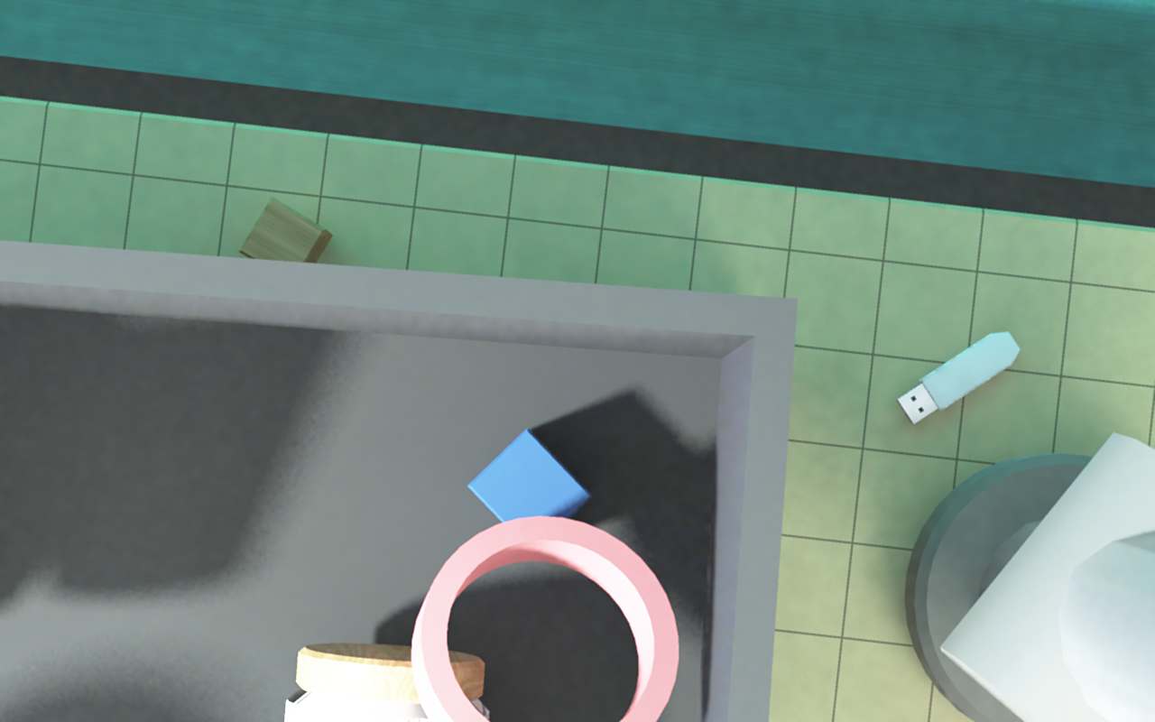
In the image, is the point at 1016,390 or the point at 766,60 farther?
the point at 766,60

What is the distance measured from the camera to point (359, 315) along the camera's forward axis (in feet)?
2.61

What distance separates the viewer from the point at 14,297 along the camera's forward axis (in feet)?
2.77

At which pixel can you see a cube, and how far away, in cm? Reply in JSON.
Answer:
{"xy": [285, 236], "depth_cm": 89.4}

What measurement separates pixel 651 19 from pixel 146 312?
1.297ft

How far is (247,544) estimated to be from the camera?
91.0 centimetres

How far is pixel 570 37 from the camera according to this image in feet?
4.14

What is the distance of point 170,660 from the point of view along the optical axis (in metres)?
0.91

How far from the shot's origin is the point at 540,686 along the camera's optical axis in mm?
908

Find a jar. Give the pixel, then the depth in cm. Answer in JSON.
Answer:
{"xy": [370, 684], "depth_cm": 83.6}

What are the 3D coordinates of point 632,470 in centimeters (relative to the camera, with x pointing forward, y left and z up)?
(91.2, -2.2, -4.3)

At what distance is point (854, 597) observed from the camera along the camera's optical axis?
913mm

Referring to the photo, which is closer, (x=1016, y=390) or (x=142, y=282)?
(x=142, y=282)

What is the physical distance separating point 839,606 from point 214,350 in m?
0.27

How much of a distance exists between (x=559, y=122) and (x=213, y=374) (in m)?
0.69

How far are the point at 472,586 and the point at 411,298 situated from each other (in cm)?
19.6

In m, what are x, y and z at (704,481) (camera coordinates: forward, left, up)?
(0.911, -0.050, -0.048)

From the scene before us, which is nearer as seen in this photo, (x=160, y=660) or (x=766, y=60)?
(x=160, y=660)

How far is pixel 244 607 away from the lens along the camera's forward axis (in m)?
0.91
